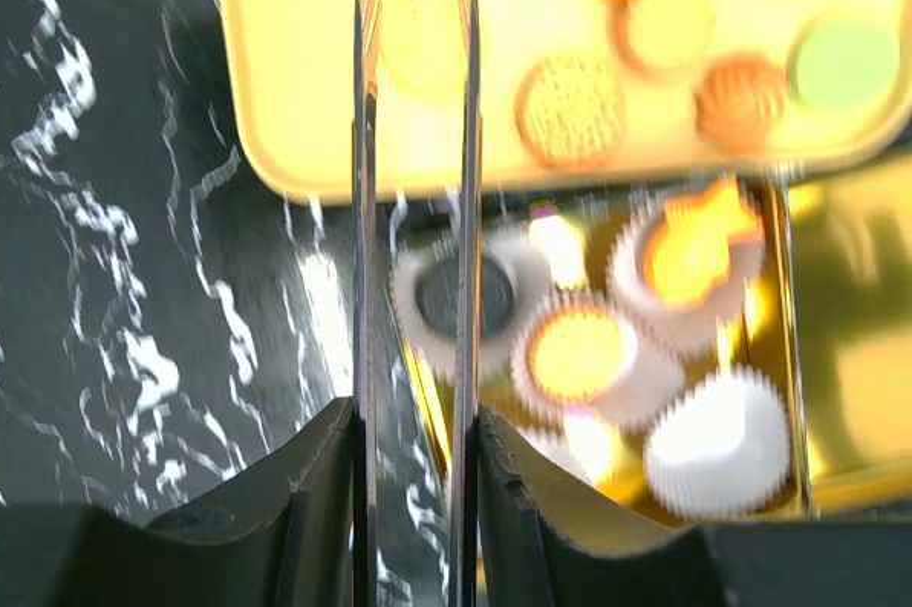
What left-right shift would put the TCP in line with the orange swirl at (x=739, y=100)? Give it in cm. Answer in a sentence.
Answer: The TCP must translate sideways to align with the orange swirl at (x=739, y=100), by 14.2 cm to the right.
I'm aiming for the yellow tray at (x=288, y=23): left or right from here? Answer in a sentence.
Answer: Relative to the gripper, the yellow tray at (x=288, y=23) is on the left.
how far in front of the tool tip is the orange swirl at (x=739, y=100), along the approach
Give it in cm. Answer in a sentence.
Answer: Only counting the approach direction, the orange swirl at (x=739, y=100) is forward of the fingertip plane by 17.3 cm.
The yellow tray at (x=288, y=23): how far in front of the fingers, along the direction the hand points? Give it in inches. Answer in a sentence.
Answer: Only counting the approach direction, the yellow tray at (x=288, y=23) is forward of the fingertip plane by 8.2 in.
